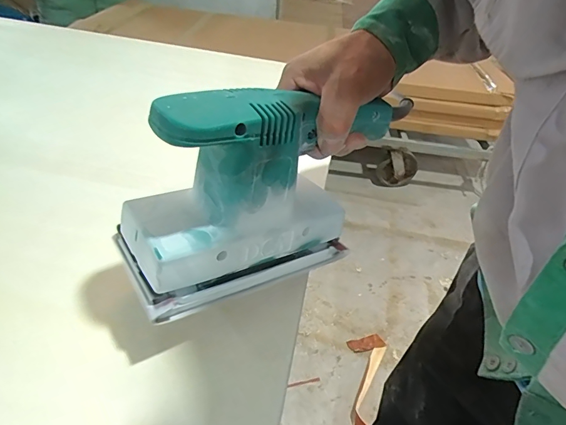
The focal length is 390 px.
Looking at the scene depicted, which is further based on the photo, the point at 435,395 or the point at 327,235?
the point at 435,395

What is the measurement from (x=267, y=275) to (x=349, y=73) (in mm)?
171

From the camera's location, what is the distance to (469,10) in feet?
1.04

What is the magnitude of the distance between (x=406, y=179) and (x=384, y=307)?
80.5cm

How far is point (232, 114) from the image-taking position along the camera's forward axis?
24.9 cm

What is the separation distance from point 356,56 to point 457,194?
1884 millimetres

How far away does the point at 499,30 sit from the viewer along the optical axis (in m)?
0.20

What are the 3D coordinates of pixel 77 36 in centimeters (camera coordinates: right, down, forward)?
(-39.3, -33.8, 74.7)

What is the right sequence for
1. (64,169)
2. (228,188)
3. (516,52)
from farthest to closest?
(64,169) → (228,188) → (516,52)

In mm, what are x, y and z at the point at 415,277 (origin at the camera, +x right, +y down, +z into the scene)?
(518, 254, 1524)

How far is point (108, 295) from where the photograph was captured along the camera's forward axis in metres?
0.33

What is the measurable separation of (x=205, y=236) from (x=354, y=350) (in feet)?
3.59

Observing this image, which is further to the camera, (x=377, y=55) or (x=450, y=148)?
(x=450, y=148)

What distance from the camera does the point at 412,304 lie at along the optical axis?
4.664 feet

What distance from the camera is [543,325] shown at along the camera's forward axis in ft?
0.79

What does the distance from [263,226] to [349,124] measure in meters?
0.10

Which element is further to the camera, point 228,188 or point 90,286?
point 90,286

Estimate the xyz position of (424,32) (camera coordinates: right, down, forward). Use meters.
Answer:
(0.116, -0.148, 0.321)

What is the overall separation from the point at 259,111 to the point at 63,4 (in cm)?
256.7

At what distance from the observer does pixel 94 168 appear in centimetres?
47.3

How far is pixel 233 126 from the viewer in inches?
9.64

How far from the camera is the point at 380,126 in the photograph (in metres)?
0.35

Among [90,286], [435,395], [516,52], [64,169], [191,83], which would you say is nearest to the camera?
[516,52]
